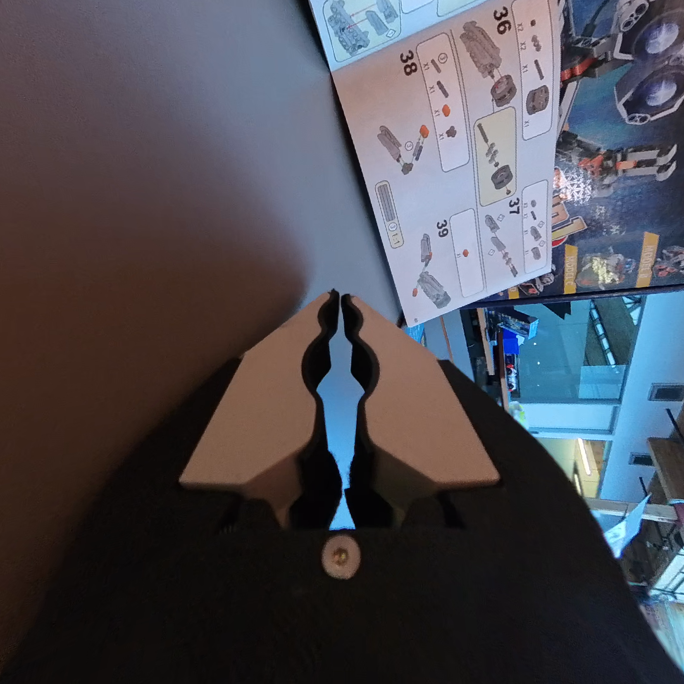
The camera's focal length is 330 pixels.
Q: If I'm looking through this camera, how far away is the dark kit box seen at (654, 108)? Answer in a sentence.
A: I'd say 7.3 inches.
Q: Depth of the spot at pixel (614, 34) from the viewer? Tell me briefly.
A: Roughly 6.7 inches from the viewpoint.
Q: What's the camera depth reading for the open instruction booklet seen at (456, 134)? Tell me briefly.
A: 7.7 inches or so.
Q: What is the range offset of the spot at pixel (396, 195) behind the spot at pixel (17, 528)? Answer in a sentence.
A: My estimate is 6.0 inches.
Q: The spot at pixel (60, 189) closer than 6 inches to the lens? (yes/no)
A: Yes
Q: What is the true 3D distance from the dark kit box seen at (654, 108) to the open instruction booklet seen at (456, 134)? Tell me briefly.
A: Around 4.5 inches.
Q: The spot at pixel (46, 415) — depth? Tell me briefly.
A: 2.5 inches, roughly.
